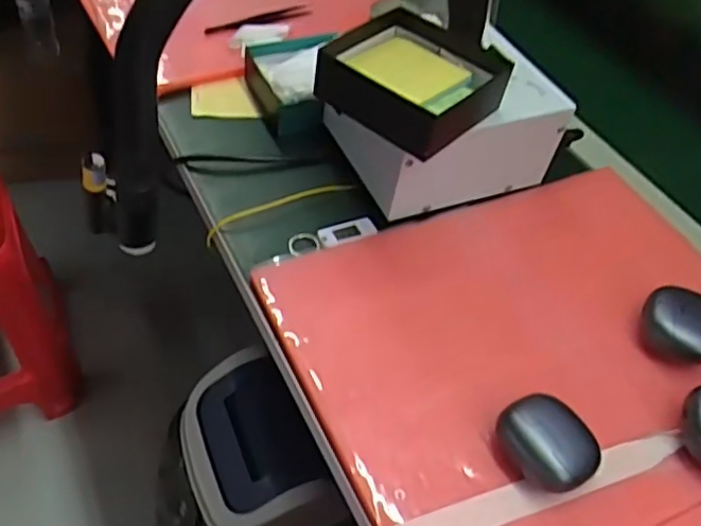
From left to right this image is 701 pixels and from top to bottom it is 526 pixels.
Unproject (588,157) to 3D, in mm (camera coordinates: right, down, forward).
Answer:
(209, -94, 611)

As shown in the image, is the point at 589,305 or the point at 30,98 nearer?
the point at 589,305

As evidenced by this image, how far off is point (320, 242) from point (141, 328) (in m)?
0.88

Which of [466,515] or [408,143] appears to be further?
[408,143]

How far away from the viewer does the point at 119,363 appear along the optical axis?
1283 millimetres

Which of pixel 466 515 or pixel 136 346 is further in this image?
pixel 136 346

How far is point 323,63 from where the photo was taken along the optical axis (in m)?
0.48

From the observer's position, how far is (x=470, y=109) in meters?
0.47

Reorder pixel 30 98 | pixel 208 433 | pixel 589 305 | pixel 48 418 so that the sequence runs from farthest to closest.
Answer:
pixel 30 98 > pixel 48 418 > pixel 208 433 > pixel 589 305

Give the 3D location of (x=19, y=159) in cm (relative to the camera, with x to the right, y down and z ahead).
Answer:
(-70.2, -22.0, 134.1)

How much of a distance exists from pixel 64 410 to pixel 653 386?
1033 millimetres

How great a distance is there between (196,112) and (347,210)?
178mm

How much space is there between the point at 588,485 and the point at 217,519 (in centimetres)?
51.5

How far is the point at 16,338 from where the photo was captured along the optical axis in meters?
1.02

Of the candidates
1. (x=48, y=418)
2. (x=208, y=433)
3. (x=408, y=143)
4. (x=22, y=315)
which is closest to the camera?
(x=408, y=143)

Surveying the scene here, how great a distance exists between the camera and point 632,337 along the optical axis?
0.49 metres

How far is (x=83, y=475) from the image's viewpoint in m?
1.10

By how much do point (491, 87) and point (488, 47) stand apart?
0.252 feet

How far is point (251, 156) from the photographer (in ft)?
1.96

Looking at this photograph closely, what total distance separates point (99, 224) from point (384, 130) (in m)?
0.23

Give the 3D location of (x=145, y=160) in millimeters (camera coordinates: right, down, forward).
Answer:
(-145, -73, 456)

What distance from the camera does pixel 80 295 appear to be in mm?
1318

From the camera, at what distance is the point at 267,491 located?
31.13 inches
